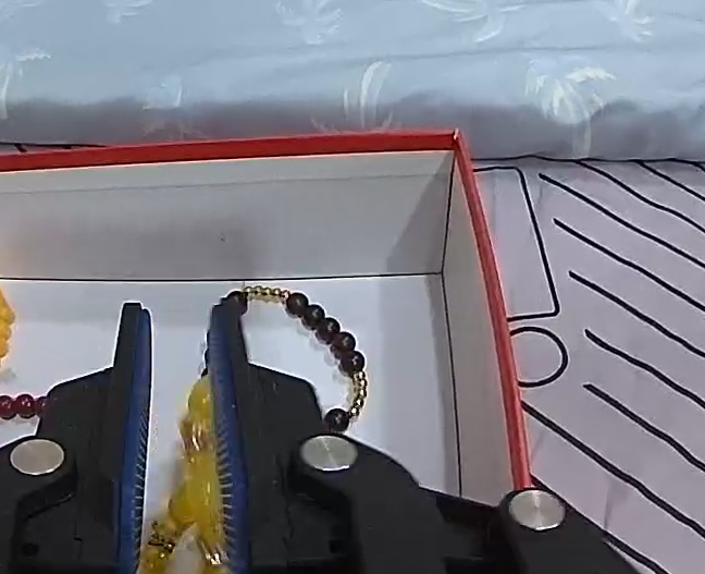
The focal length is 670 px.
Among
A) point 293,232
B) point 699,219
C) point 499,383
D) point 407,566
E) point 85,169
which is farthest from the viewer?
point 699,219

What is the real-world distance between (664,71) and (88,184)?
0.247 m

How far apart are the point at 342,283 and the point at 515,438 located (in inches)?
4.65

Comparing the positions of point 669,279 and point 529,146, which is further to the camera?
point 529,146

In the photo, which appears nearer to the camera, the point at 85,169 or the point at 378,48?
the point at 85,169

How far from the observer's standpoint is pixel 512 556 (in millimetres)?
69

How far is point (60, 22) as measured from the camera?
32.0cm

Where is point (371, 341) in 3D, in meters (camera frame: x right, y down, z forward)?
(0.007, 0.019, 0.235)

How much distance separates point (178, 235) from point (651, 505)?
186 millimetres

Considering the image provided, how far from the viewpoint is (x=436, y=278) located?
25.1 cm

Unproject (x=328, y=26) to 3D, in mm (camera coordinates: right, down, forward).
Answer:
(-9, -121, 302)

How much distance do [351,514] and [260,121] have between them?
22.2 centimetres

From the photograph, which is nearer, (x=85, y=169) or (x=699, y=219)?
(x=85, y=169)

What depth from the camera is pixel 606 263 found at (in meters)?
0.250

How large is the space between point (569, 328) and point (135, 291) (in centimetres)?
16.1

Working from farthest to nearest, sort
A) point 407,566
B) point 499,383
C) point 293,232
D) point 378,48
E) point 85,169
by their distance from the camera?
1. point 378,48
2. point 293,232
3. point 85,169
4. point 499,383
5. point 407,566

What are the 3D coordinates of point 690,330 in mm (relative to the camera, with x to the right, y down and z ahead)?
(126, 21, 229)

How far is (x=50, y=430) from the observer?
0.273ft

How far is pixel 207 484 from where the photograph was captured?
19.5 cm

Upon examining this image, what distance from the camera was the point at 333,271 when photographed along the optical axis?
9.79 inches

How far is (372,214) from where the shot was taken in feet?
0.749

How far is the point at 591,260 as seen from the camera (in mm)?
252

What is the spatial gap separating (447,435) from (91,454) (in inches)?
5.88
